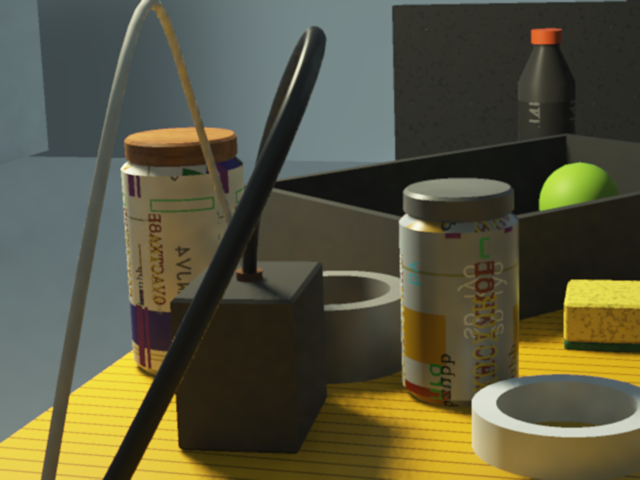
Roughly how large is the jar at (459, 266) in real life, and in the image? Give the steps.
Physical span ≈ 13.7 cm
Edge pixels: (459, 178), (459, 406)
Apparent span = 406 - 178 = 228 px
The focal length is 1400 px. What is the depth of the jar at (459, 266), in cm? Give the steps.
Distance = focal length * physical span / apparent span = 1400 * 13.7 / 228 = 84.1 cm
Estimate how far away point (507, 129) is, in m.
1.671
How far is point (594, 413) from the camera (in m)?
0.791
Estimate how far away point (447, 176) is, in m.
1.278
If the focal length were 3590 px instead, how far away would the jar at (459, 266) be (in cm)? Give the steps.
Distance = focal length * physical span / apparent span = 3590 * 13.7 / 228 = 215.7 cm
